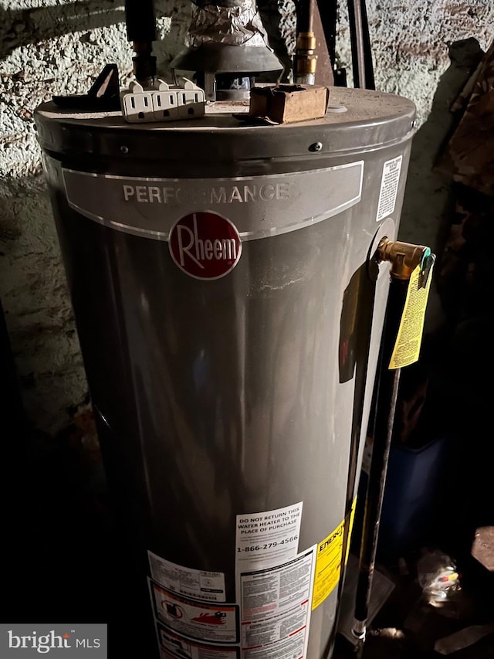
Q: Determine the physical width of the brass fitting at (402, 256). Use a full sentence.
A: A grasp on the brass fitting at (402, 256) requires a jaw opening of about 5.6cm.
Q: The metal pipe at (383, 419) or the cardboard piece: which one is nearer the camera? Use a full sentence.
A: Between the metal pipe at (383, 419) and the cardboard piece, the one that comes first in depth is the cardboard piece.
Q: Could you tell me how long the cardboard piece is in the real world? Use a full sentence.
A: Judging from the image, the cardboard piece is about 10.8cm long.
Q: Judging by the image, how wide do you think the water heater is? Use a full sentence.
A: Edge to edge, the water heater spans 44.8cm.
